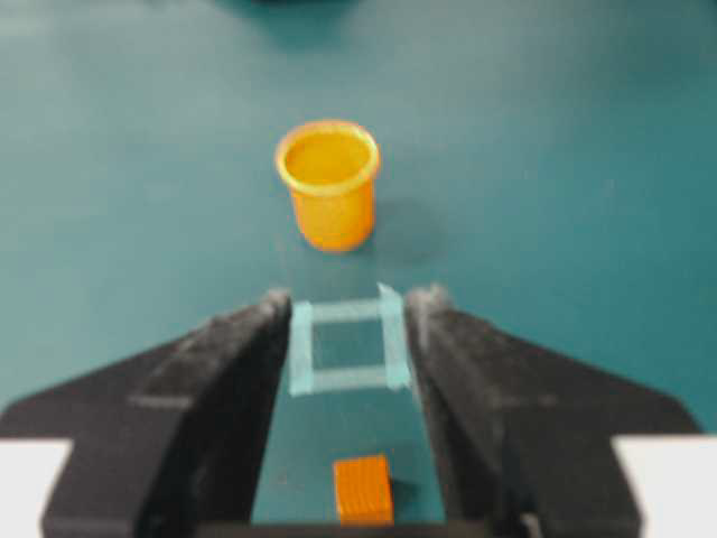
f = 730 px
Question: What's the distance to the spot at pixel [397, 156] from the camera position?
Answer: About 19.6 in

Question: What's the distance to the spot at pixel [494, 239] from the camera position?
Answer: About 17.6 in

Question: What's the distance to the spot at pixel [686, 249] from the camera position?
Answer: About 17.0 in

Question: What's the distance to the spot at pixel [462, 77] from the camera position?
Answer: About 21.7 in

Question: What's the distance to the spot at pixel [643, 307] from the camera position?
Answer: About 16.1 in

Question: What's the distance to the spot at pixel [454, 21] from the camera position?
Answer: About 23.6 in

